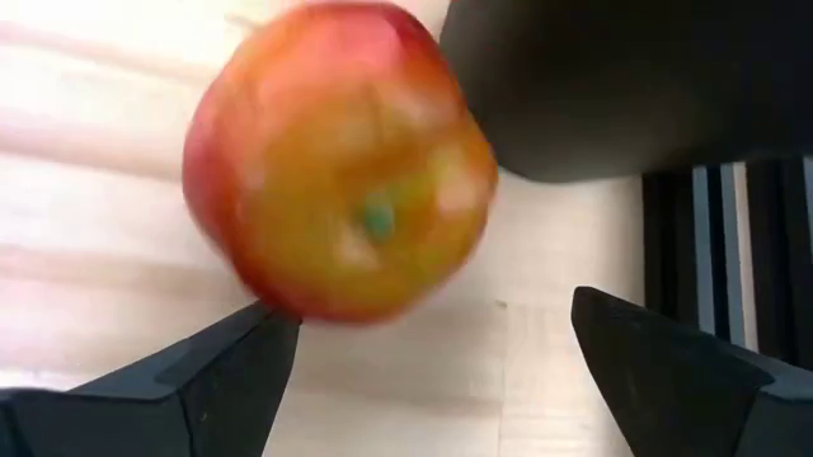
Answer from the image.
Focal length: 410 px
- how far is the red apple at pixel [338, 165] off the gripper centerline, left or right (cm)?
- 2.3 centimeters left
